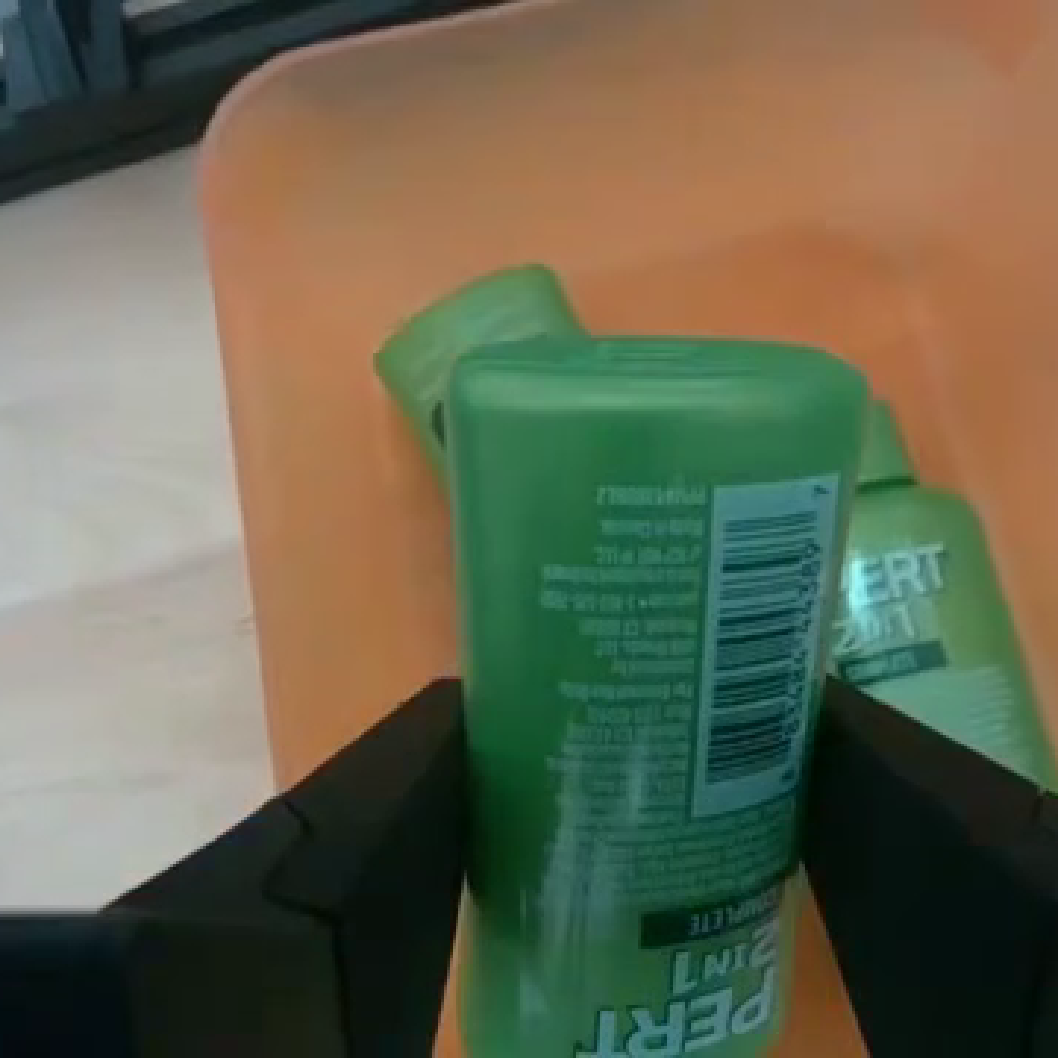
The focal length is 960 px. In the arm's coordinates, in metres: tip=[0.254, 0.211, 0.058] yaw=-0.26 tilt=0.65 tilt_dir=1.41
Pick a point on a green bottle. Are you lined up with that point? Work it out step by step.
Green bottle: pixel (639, 692)
Where the gripper would land if lowered straight down: (638, 704)
Error right in the picture ≈ 0.000 m
Error up in the picture ≈ -0.003 m
Picture right, in the arm's axes = (cos(yaw), sin(yaw)) = (cos(-0.26), sin(-0.26)) = (0.966, -0.257)
Picture up, in the arm's axes = (-sin(yaw), cos(yaw)) = (0.257, 0.966)
Move = error right × picture right + error up × picture up = 0.000 × (0.966, -0.257) + (-0.003) × (0.257, 0.966) = (-0.001, -0.003) m
Target = tip + move = (0.254, 0.211) + (-0.001, -0.003) = (0.253, 0.208) m
Length of the move = √((-0.001)² + (-0.003)²) = 0.003 m
Lined up (within 0.02 m)? 0.003 < 0.02, so yes
